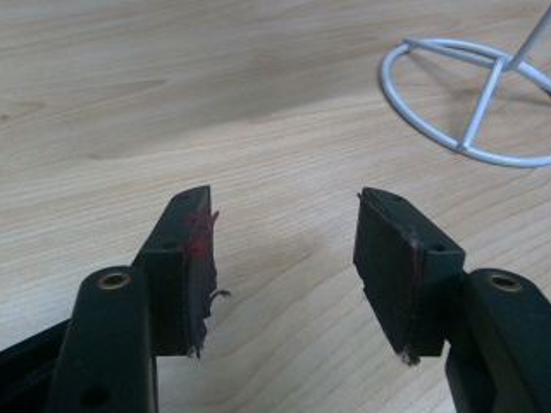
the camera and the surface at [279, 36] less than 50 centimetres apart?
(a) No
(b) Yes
b
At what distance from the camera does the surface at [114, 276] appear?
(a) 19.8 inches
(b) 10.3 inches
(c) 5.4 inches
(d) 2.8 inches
d
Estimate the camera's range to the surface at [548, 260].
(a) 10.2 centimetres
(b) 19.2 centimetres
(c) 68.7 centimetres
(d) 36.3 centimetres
b
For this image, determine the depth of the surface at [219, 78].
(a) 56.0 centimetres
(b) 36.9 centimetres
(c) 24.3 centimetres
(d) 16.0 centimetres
c
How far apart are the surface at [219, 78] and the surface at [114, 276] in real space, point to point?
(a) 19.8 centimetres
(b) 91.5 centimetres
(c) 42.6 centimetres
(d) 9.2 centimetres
a
